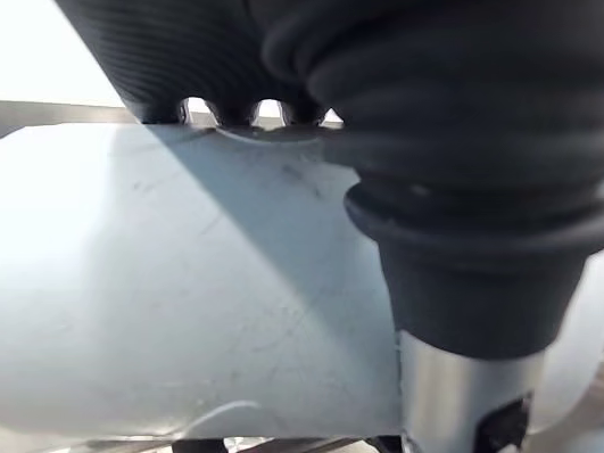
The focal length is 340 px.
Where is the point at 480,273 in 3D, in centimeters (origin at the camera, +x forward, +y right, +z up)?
(5.3, 2.8, -0.7)

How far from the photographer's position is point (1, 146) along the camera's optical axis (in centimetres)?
8.6

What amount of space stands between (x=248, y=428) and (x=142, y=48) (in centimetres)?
9.1

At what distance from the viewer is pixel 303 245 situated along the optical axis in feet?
0.27

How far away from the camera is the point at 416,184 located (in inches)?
2.09

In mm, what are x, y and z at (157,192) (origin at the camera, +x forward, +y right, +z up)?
(80, -33, 8)

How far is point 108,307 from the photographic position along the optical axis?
0.07 metres

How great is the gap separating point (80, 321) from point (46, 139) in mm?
47

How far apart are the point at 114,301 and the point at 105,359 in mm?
13

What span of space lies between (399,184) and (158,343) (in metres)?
0.06

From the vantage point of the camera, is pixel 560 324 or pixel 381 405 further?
pixel 381 405

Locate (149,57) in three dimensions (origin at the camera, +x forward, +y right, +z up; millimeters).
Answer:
(75, -33, 36)

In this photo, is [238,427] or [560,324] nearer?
[560,324]

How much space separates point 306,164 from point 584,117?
0.191 ft

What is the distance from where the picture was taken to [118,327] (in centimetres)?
7.5

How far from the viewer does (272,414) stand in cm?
8.4

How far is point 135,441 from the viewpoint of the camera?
0.296 ft

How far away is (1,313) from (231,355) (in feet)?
0.16

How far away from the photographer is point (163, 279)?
0.08 meters

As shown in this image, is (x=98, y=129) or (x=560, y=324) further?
(x=98, y=129)

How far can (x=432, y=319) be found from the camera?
0.06 meters
